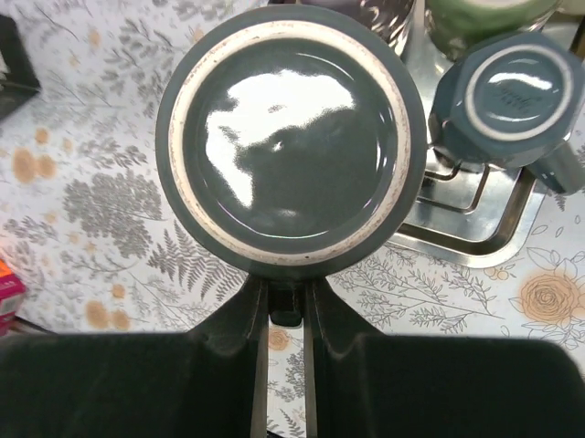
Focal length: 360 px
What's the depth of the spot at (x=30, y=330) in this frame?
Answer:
52.5 cm
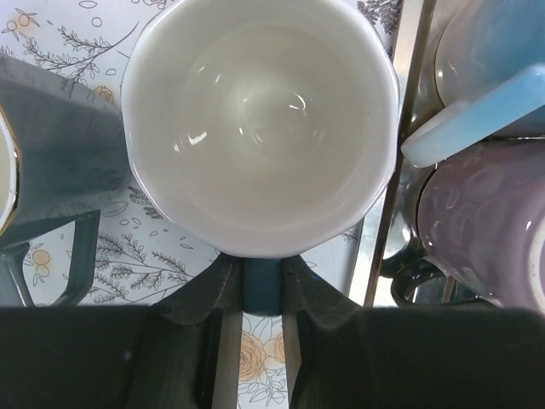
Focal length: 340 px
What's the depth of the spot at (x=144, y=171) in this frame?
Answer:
10.2 cm
